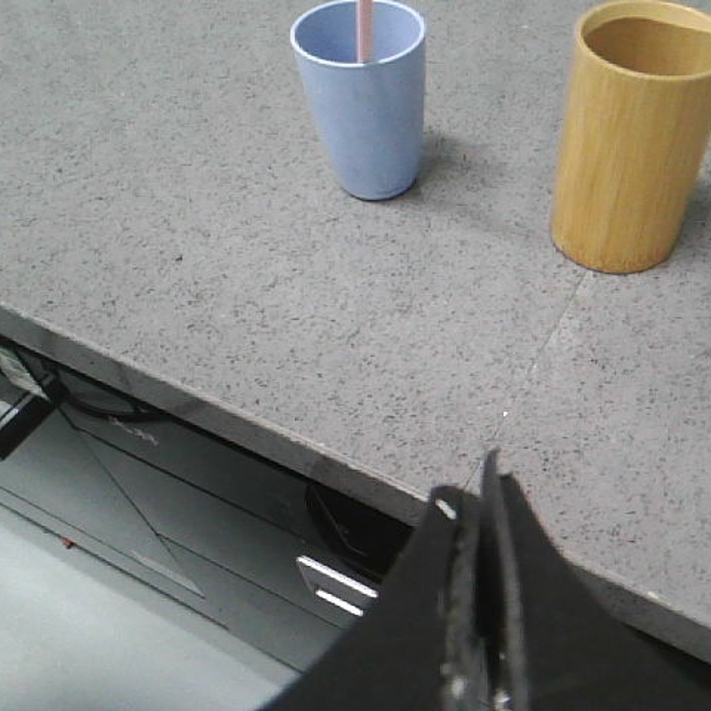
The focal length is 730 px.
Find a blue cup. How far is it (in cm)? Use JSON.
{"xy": [368, 107], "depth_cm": 42.3}
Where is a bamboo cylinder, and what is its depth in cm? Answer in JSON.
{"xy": [624, 171], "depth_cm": 38.9}
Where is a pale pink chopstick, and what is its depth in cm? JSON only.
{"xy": [360, 25], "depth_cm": 40.9}
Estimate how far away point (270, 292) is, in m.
0.440
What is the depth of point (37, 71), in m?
0.599
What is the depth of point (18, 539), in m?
1.201
